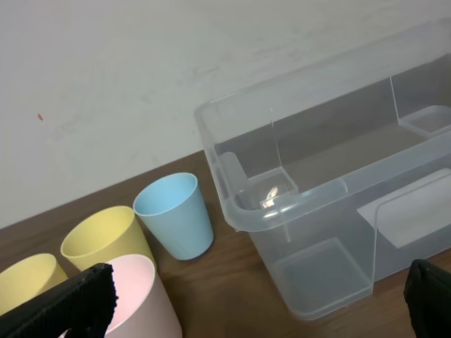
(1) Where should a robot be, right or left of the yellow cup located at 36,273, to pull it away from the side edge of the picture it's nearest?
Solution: Right.
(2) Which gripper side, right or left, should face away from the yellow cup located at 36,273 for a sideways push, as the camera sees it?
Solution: Right.
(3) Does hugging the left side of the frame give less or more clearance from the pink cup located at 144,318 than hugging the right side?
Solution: Less.
